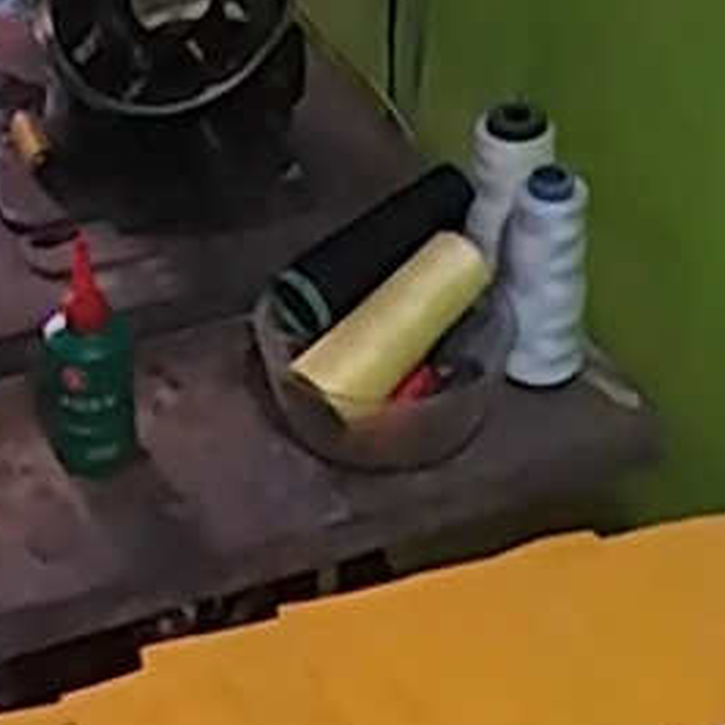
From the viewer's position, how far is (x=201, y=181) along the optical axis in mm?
1026

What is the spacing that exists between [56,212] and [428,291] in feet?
0.809

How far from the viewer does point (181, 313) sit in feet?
3.129

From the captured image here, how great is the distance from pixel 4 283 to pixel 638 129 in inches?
14.35

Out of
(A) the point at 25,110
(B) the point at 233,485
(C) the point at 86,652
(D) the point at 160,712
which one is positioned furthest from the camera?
(A) the point at 25,110

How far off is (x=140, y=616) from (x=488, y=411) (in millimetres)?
209

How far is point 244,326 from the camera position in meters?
0.930

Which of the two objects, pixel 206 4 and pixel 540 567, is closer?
pixel 540 567

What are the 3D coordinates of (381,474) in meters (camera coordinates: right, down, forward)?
(0.009, 0.053, 0.874)

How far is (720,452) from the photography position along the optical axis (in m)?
0.928

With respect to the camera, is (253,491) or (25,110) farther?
(25,110)

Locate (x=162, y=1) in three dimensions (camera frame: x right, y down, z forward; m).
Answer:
(-0.104, -0.190, 0.930)

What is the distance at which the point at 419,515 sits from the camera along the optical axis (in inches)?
34.48

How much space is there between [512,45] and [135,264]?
26.9cm

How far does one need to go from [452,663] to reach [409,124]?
484mm

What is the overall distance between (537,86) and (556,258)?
0.203 m

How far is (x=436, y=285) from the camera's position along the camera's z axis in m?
0.884

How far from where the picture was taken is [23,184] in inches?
41.05

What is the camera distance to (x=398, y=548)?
2.850ft

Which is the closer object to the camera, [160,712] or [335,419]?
[160,712]

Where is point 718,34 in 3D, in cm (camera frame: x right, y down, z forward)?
(17.3, -16.0, 88.7)

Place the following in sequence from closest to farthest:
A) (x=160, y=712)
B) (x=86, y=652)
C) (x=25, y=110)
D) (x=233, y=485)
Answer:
(x=160, y=712), (x=86, y=652), (x=233, y=485), (x=25, y=110)

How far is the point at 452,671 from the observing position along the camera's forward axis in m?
0.763
